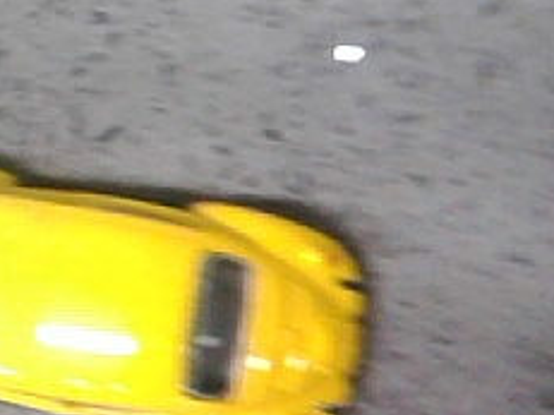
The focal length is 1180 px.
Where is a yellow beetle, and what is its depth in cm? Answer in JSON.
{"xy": [202, 322], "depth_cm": 21.8}
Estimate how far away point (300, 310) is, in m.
0.225
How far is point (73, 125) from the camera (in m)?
0.255
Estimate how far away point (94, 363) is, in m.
0.216
